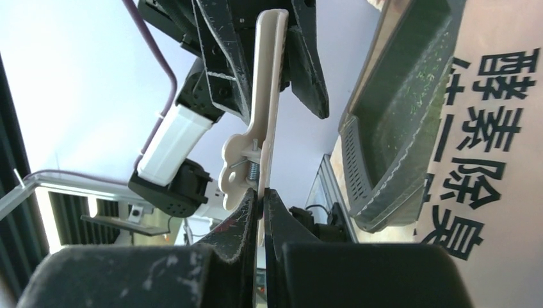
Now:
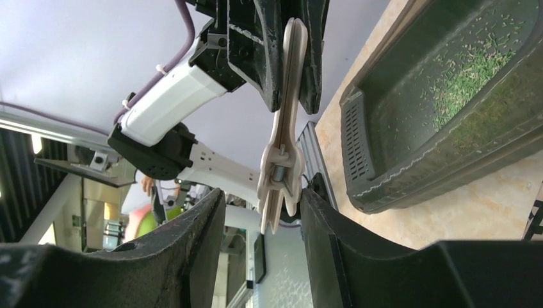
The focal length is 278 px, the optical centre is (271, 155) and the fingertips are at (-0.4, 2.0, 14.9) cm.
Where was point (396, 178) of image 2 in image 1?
[384, 190]
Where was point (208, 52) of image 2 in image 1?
[186, 91]
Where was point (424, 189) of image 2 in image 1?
[410, 199]
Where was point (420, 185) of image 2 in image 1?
[406, 194]
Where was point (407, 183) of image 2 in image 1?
[396, 195]
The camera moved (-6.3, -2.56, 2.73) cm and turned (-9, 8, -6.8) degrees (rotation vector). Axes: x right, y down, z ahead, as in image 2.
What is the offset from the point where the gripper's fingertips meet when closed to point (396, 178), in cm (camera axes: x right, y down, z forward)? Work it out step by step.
Same point in image 1: (384, 190)
Lens distortion: small
Corrected for the turn = (384, 190) rotated by (9, -8, 6.8) degrees = (338, 156)
Parallax in x = 338 - 396 = -58 px
Pixels from centre = 338 - 271 = 67 px
Depth = (focal length * move right - pixels from centre * move ahead) / parallax = (278 * (-6.3) - 67 * 2.73) / (-58) = (-1751.4 - 182.91) / (-58) = -1934.31 / (-58) = 33.4 cm
Right of the camera = (x - centre x) * depth / focal length = (396 - 271) * 33.4 / 278 = 15.0 cm
Down from the camera = (y - centre y) * depth / focal length = (178 - 155) * 33.4 / 278 = 2.8 cm
From the fingertips = (right, down, depth) - fingertips = (15.0, 2.8, 33.4) - (-0.4, 2.0, 14.9) = (15.4, 0.8, 18.5) cm
Between the fingers? no
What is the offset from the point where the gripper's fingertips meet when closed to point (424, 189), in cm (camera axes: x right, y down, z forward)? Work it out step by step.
Same point in image 1: (410, 199)
Lens distortion: small
Corrected for the turn = (410, 199) rotated by (9, -8, 6.8) degrees = (360, 167)
Parallax in x = 360 - 424 = -64 px
Pixels from centre = 360 - 271 = 89 px
Depth = (focal length * move right - pixels from centre * move ahead) / parallax = (278 * (-6.3) - 89 * 2.73) / (-64) = (-1751.4 - 242.97) / (-64) = -1994.37 / (-64) = 31.2 cm
Right of the camera = (x - centre x) * depth / focal length = (424 - 271) * 31.2 / 278 = 17.2 cm
Down from the camera = (y - centre y) * depth / focal length = (189 - 155) * 31.2 / 278 = 3.8 cm
From the fingertips = (right, down, depth) - fingertips = (17.2, 3.8, 31.2) - (-0.4, 2.0, 14.9) = (17.6, 1.8, 16.3) cm
Between the fingers? no
